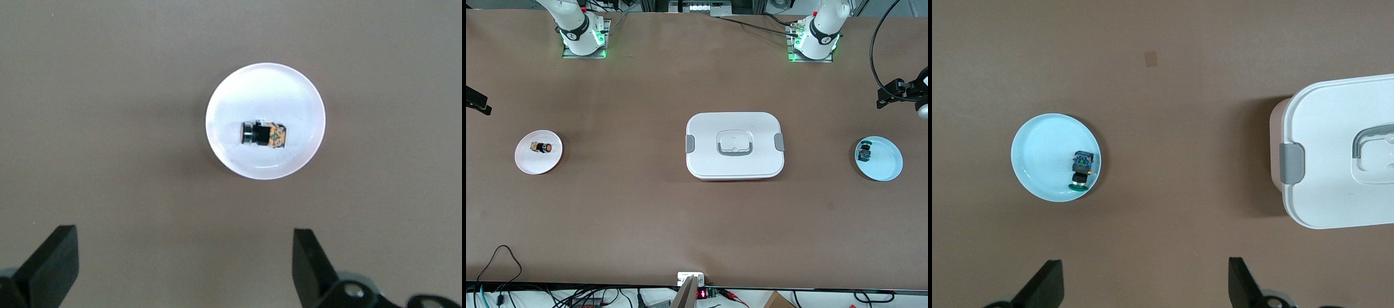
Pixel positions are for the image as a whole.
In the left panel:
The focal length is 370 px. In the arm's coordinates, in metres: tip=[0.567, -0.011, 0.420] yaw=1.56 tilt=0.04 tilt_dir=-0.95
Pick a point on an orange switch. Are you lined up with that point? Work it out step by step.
Orange switch: pixel (264, 133)
Where the gripper would land: (211, 106)
Gap right in the picture ≈ 0.082 m
Gap up in the picture ≈ -0.043 m
Picture right, in the arm's axes = (cos(yaw), sin(yaw)) = (cos(1.56), sin(1.56)) = (0.011, 1.000)
Picture up, in the arm's axes = (-sin(yaw), cos(yaw)) = (-1.000, 0.011)
Move = gap right · picture right + gap up · picture up = 0.082 · (0.011, 1.000) + (-0.043) · (-1.000, 0.011) = (0.044, 0.082) m
Goal = tip + move = (0.567, -0.011) + (0.044, 0.082) = (0.611, 0.071) m
Distance to move = √(0.044² + 0.082²) = 0.093 m
Lined up (within 0.02 m)? 0.093 ≥ 0.02, so no
